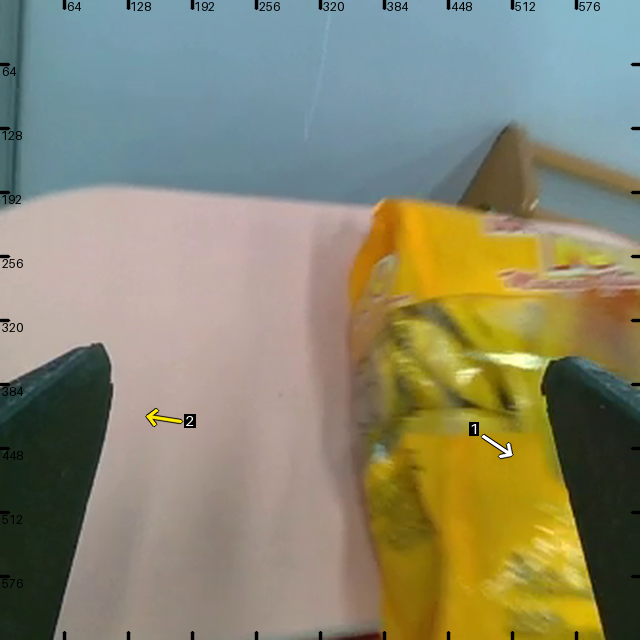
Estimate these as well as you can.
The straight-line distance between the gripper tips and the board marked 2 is 12.6 centimeters.
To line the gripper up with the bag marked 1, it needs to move 5.2 centimeters right.
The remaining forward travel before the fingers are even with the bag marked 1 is 2.2 centimeters.
